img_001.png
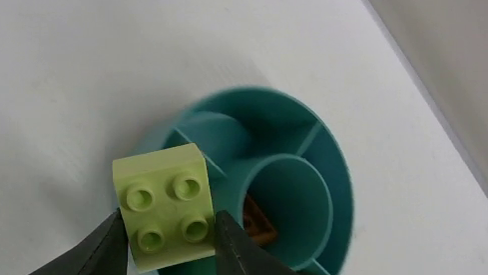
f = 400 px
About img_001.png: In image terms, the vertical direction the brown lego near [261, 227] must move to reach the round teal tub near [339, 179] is up.
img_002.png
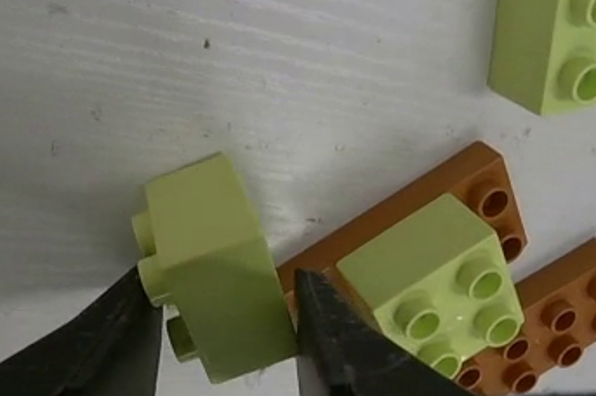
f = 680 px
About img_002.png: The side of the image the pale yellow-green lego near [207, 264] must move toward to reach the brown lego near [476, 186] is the right.
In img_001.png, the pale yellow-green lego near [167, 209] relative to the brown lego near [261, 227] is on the left.
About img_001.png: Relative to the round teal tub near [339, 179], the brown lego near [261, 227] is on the left in the image.
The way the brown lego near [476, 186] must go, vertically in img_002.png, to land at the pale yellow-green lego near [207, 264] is down.
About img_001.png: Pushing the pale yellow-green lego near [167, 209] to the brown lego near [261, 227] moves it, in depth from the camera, farther
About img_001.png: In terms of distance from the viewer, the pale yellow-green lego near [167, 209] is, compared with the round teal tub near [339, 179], closer.
